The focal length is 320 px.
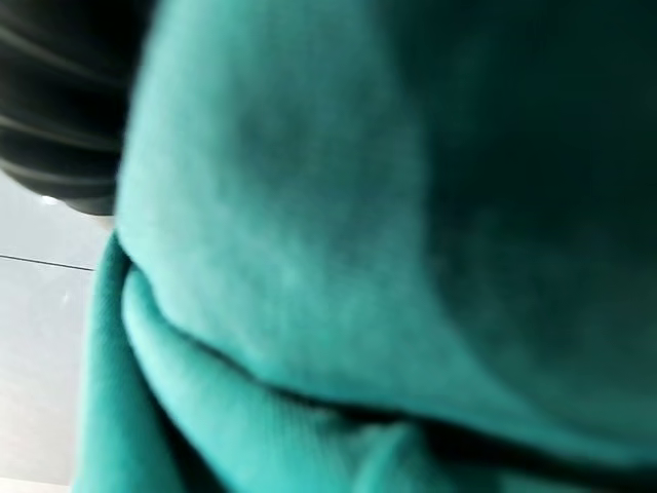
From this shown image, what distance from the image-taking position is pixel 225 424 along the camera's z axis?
0.068m

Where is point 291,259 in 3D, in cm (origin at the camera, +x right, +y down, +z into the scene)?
(-0.4, 0.0, 6.6)

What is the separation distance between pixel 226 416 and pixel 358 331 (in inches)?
1.32

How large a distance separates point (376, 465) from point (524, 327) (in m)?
0.033

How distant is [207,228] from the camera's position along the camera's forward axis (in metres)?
0.078

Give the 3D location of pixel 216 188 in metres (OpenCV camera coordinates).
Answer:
(-0.020, -0.015, 0.066)

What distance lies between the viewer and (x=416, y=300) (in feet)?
0.201

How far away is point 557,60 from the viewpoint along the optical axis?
5.4cm

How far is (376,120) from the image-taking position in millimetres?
65

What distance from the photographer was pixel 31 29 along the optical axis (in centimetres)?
7.3

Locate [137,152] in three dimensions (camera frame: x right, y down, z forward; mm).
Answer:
(-35, -22, 65)

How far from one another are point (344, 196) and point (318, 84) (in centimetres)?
2.1

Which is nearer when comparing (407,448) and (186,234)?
(407,448)

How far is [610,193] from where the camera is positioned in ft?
0.174

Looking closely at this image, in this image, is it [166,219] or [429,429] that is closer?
[429,429]

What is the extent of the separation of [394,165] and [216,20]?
5.0cm

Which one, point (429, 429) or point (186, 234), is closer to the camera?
point (429, 429)

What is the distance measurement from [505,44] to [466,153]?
1.7 centimetres

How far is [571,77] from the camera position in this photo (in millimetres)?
55

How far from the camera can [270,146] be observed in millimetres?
68

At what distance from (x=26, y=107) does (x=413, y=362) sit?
0.367 feet
